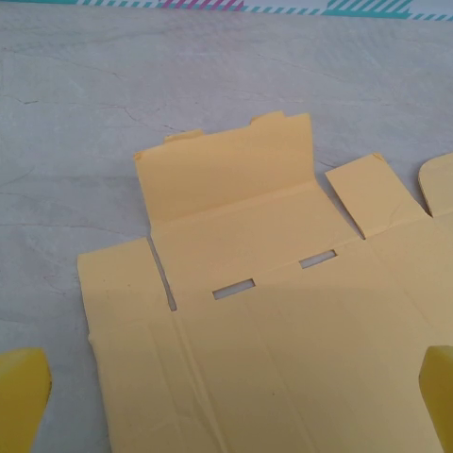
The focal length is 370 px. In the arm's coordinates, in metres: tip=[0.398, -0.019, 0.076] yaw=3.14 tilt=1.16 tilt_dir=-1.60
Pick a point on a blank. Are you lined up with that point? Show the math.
Blank: at (312, 302)
Where the gripper would land if it went straight down: (224, 422)
Offset right in the image ≈ 0.040 m
Offset up in the image ≈ 0.049 m
Image right, in the arm's axes = (cos(yaw), sin(yaw)) = (cos(3.14), sin(3.14)) = (-1.000, 0.002)
Image up, in the arm's axes = (-sin(yaw), cos(yaw)) = (-0.002, -1.000)
Move = offset right · image right + offset up · image up = 0.040 · (-1.000, 0.002) + 0.049 · (-0.002, -1.000) = (-0.040, -0.049) m
Target = tip + move = (0.398, -0.019) + (-0.040, -0.049) = (0.358, -0.068) m
Distance to move = √((-0.040)² + (-0.049)²) = 0.063 m
Lined up (within 0.02 m)? 0.063 ≥ 0.02, so no
